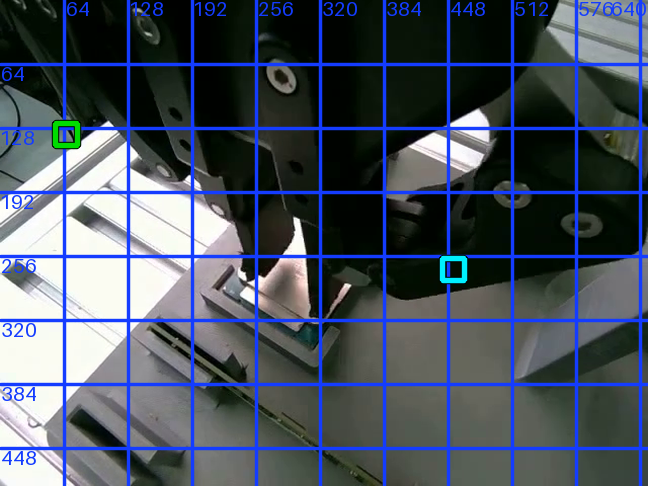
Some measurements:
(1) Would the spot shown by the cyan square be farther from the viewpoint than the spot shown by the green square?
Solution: no
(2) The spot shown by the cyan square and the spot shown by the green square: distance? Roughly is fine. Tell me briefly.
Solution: About 143 centimetres, straight-line.
